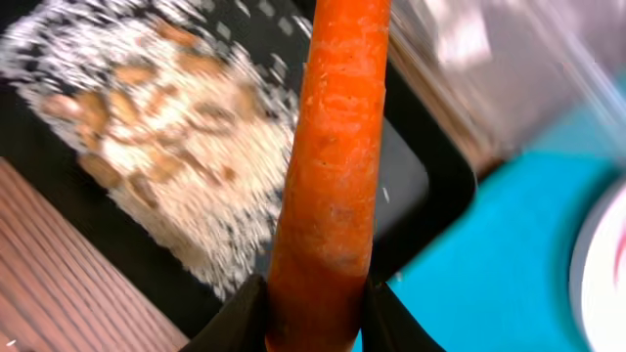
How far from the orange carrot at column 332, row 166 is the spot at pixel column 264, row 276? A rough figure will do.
~158mm
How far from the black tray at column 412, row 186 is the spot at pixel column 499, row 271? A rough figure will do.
~94mm
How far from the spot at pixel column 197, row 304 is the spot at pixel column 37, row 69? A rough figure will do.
~179mm
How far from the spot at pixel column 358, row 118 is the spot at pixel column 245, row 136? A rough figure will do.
~134mm
